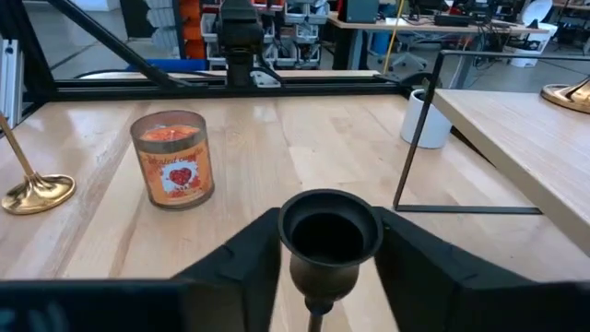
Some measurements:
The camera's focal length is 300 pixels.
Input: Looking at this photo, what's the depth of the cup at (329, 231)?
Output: ~101 millimetres
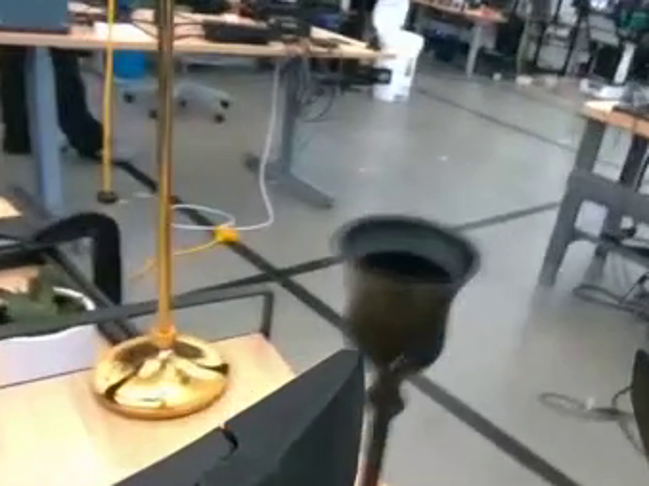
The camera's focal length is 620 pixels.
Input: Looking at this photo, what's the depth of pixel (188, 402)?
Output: ~323 millimetres
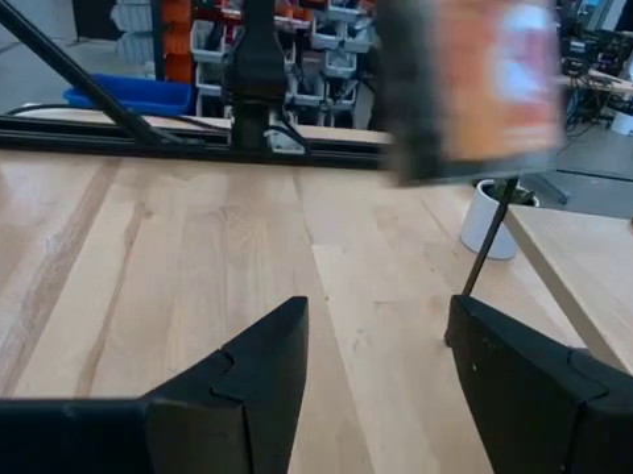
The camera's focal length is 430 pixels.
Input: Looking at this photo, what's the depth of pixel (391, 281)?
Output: ~453 millimetres
